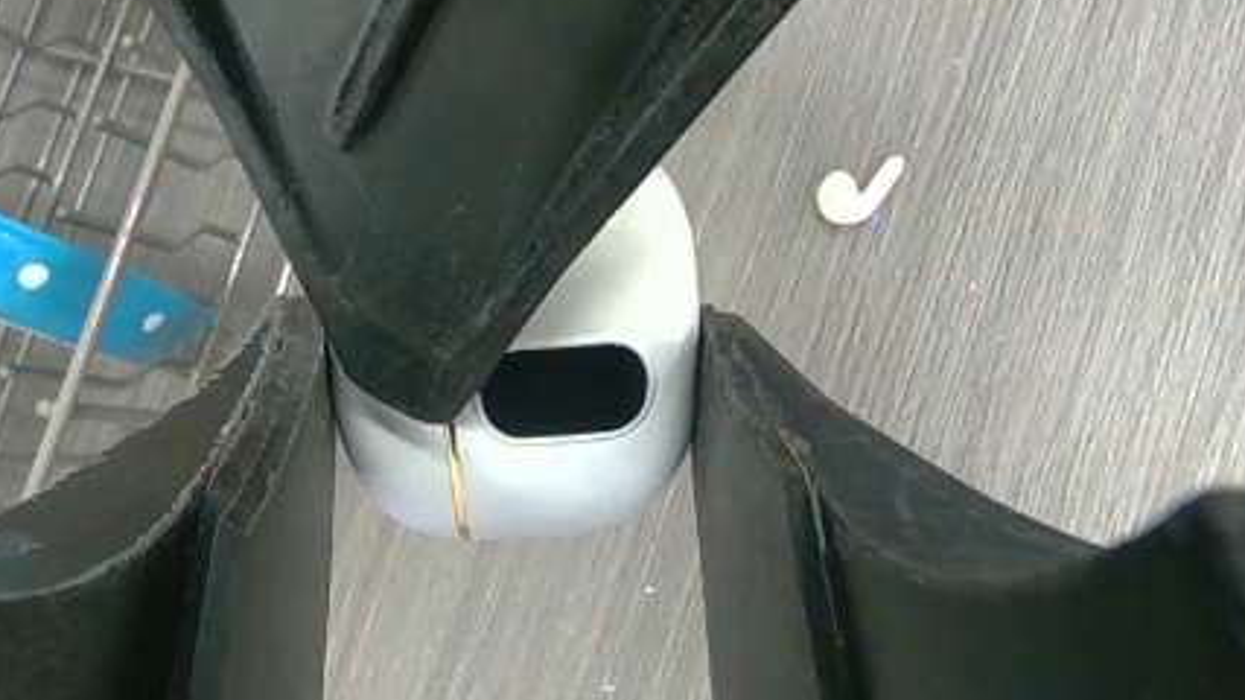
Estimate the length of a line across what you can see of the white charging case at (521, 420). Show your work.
Real span: about 4.3 cm
Edge pixels: (382, 509), (698, 310)
Apparent span = sqrt((698 - 382)^2 + (509 - 310)^2) = 373 px
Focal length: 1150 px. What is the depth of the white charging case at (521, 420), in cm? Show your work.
Distance from the camera = focal length * real span / apparent span = 1150 * 4.3 / 373 = 13.3 cm
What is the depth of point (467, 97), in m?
0.10
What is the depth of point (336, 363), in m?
0.13
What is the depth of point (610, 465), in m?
0.13
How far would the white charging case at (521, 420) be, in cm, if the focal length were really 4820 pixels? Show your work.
Distance from the camera = focal length * real span / apparent span = 4820 * 4.3 / 373 = 55.6 cm
